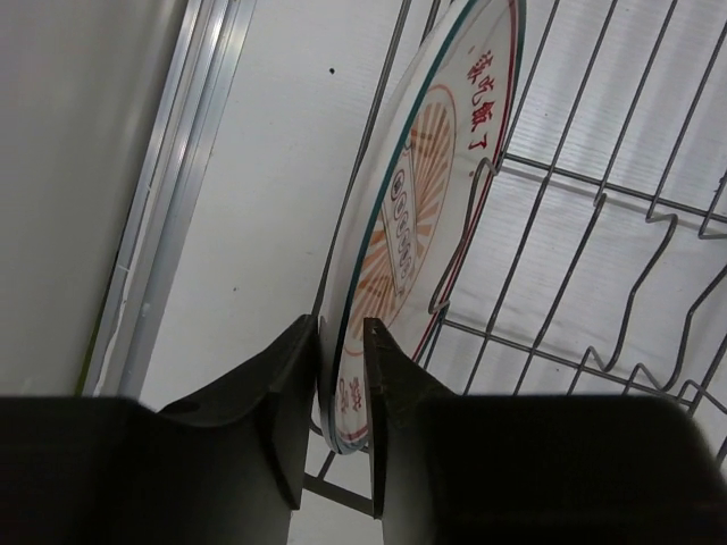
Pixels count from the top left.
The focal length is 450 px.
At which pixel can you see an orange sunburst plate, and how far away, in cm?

column 419, row 204, 21.0cm

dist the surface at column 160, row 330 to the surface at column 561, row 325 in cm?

29.5cm

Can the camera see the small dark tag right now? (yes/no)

no

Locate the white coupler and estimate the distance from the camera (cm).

not in this picture

